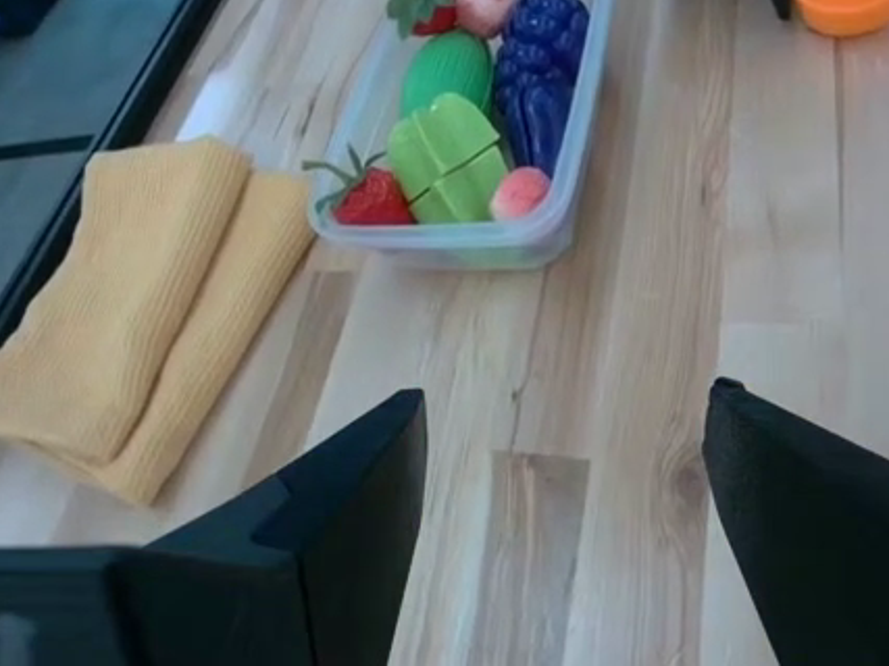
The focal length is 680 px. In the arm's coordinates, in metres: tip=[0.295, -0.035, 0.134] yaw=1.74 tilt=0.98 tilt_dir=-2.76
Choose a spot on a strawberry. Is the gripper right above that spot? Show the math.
Strawberry: pixel (369, 205)
Going straight down, the gripper lands at: (660, 591)
Gap right in the image ≈ -0.095 m
Gap up in the image ≈ 0.147 m
Image right, in the arm's axes = (cos(yaw), sin(yaw)) = (cos(1.74), sin(1.74)) = (-0.168, 0.986)
Image up, in the arm's axes = (-sin(yaw), cos(yaw)) = (-0.986, -0.168)
Move = gap right × image right + gap up × image up = -0.095 × (-0.168, 0.986) + 0.147 × (-0.986, -0.168) = (-0.129, -0.118) m
Target = tip + move = (0.295, -0.035) + (-0.129, -0.118) = (0.166, -0.153) m
Distance to move = √((-0.129)² + (-0.118)²) = 0.175 m
Lined up (within 0.02 m)? 0.175 ≥ 0.02, so no
